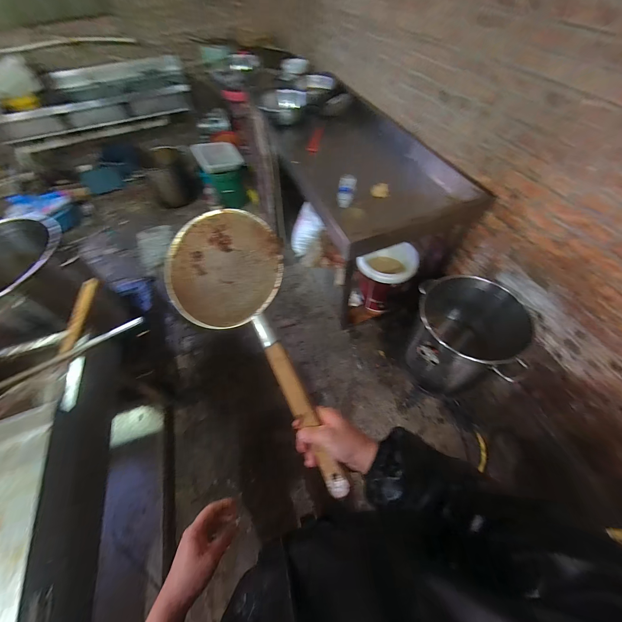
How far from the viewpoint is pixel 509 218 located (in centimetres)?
113.3

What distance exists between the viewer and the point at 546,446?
3.978 ft

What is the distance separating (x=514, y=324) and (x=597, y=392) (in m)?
0.358

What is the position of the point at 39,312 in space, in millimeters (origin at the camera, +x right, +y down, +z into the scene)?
(-1119, 4, 1088)

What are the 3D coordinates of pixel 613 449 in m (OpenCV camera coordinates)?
(1.128, 0.516, 0.983)

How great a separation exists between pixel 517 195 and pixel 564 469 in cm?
120.2

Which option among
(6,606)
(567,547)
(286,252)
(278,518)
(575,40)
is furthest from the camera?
(286,252)

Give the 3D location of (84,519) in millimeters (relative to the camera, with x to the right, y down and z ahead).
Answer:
(-586, 539, 683)

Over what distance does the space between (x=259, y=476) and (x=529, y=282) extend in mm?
1651

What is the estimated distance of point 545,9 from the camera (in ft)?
2.792

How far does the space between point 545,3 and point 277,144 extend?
132.7cm

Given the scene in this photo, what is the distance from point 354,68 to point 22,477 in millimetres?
2643

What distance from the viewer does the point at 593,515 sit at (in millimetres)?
1083

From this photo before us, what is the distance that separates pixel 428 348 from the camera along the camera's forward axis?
3.593 ft

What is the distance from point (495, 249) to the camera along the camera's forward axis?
1221 mm

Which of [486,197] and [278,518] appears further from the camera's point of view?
[278,518]

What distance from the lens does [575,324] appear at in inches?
38.97

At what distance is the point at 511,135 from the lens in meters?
1.041

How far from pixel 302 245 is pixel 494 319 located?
127.4cm

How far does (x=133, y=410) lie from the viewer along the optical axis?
1410 mm

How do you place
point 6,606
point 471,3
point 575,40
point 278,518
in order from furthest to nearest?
1. point 278,518
2. point 471,3
3. point 575,40
4. point 6,606

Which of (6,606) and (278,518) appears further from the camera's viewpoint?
(278,518)

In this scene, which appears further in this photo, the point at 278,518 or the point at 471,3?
the point at 278,518
